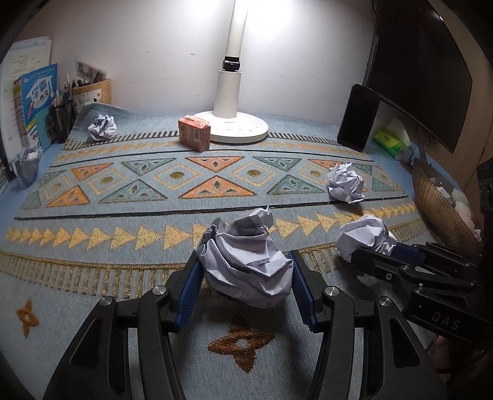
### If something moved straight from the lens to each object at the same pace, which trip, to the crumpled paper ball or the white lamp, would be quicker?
the crumpled paper ball

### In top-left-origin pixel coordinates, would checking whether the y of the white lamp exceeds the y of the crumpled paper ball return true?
no

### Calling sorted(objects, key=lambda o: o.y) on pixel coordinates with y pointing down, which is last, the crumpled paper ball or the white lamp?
the crumpled paper ball

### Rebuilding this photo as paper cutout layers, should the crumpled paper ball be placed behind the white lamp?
no

